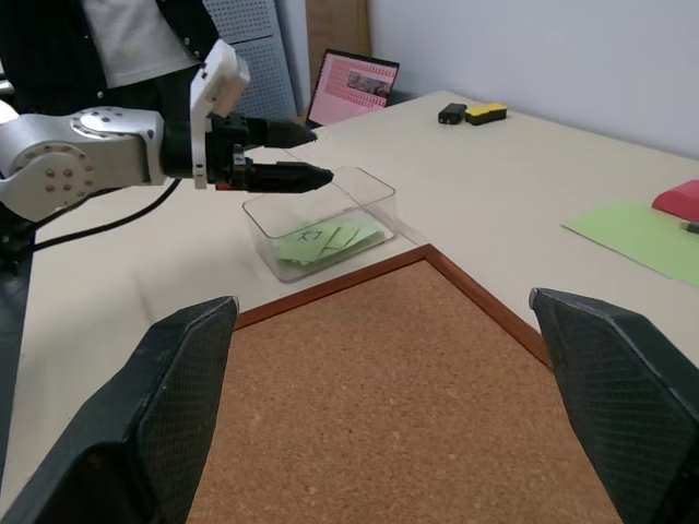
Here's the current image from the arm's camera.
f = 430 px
which farther the surface at x=577, y=250 or the surface at x=475, y=319: the surface at x=577, y=250
which farther the surface at x=553, y=240 or the surface at x=679, y=146: the surface at x=679, y=146
which farther the surface at x=551, y=281 or the surface at x=109, y=133: the surface at x=551, y=281
Euclidean the surface at x=553, y=240–the surface at x=109, y=133: 16.6 inches
the surface at x=403, y=329 distance from lens: 13.9 inches
the surface at x=475, y=319 ↔ the surface at x=679, y=146 distance: 17.8 inches
